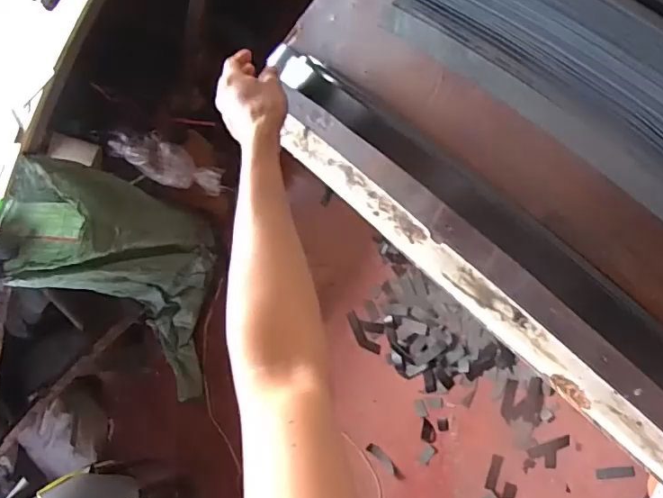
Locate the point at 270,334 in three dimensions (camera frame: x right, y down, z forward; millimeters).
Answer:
(-43, 56, 376)

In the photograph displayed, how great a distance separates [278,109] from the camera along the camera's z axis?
1.732 feet

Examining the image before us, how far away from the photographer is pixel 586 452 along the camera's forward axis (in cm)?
120.6

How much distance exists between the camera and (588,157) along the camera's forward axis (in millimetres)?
489

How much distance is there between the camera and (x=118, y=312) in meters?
1.998

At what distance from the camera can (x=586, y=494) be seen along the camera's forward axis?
1.189 metres

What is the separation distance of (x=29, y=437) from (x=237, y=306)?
2.255 m

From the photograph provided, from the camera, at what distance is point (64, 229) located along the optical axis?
159.9 centimetres

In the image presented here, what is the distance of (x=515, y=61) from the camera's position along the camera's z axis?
1.724 ft

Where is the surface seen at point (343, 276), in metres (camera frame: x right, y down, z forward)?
(0.037, 0.080, 1.654)

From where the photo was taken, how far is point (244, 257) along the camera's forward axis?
429mm

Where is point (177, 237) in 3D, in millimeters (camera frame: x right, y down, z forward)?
(-499, -52, 1737)

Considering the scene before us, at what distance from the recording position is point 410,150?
538mm
